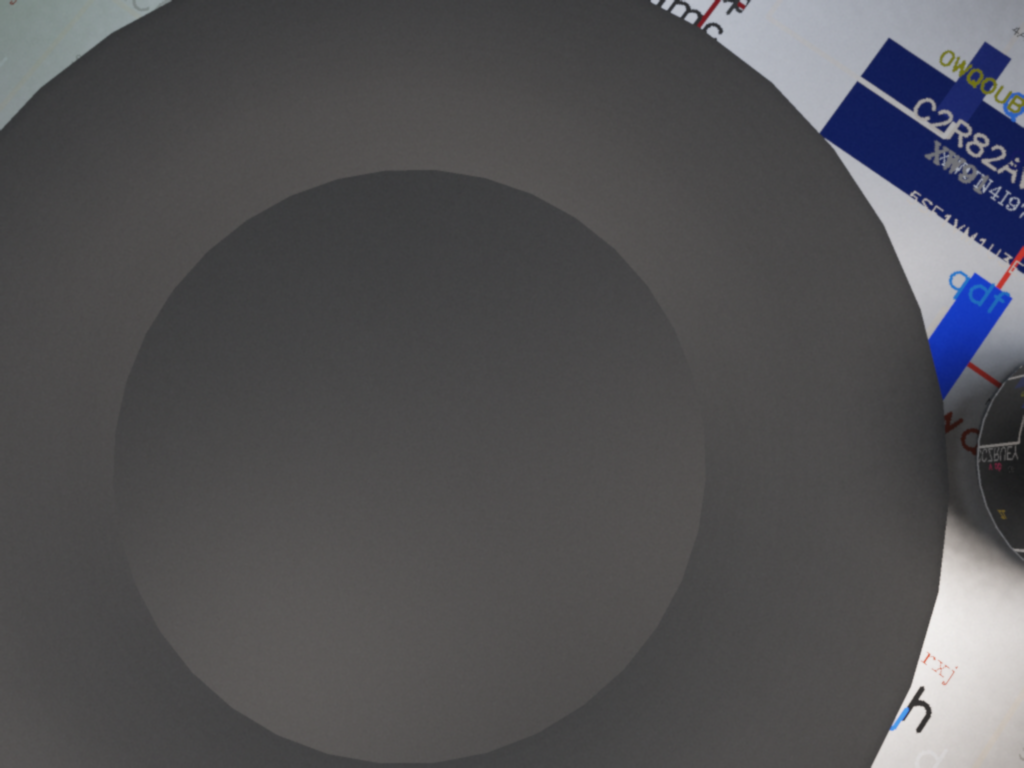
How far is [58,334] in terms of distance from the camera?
0.776 feet

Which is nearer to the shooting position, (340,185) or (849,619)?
(849,619)

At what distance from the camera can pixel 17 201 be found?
235 millimetres

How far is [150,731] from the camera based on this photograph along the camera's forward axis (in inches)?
8.87

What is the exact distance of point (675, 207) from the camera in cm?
24.1

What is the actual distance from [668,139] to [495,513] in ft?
0.354

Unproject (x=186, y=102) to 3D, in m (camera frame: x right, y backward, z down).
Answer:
(-0.086, -0.241, -0.074)

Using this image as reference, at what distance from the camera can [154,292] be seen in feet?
0.796

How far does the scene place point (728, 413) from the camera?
0.237 meters

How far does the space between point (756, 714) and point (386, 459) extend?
111mm

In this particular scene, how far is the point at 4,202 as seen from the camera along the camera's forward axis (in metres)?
0.235

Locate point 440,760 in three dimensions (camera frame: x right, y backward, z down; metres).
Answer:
(-0.018, -0.229, 0.094)

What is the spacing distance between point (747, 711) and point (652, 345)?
0.094 metres

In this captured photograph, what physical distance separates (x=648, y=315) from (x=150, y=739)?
0.540 feet

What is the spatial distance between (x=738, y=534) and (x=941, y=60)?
14.5 centimetres

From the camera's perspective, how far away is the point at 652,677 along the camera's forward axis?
229 millimetres

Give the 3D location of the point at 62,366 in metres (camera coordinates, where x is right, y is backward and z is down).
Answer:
(-0.116, -0.237, -0.005)

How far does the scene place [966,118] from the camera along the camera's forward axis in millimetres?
254

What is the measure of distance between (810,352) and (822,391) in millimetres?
10
